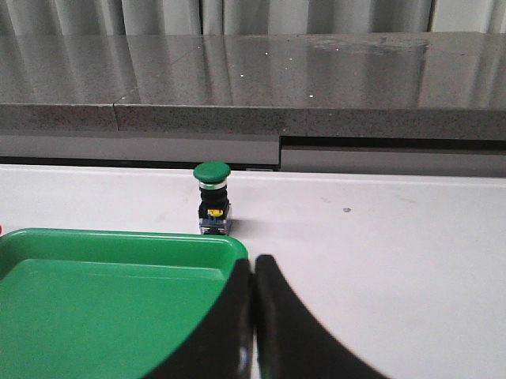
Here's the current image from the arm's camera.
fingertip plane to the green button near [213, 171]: 0.272 metres.
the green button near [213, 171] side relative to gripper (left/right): Left.
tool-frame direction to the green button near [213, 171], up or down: Down.
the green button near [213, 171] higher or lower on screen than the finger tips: Higher.
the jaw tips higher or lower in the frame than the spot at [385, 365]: Higher.
